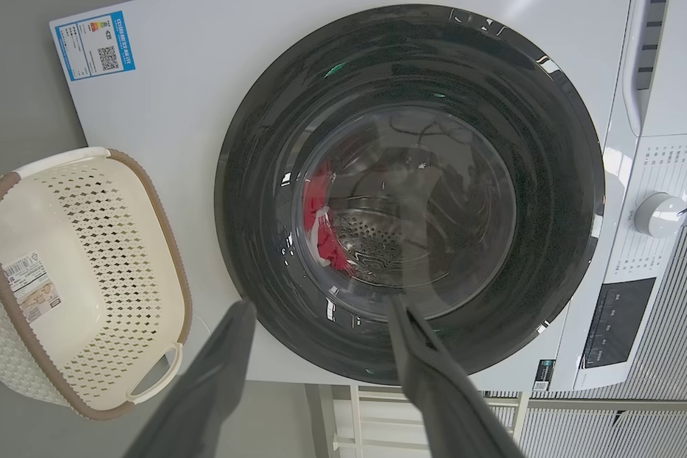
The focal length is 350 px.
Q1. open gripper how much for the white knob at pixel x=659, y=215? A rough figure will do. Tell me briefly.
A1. I'd estimate 5cm.

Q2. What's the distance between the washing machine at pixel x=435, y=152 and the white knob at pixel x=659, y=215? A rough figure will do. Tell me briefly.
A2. Somewhere around 26cm.

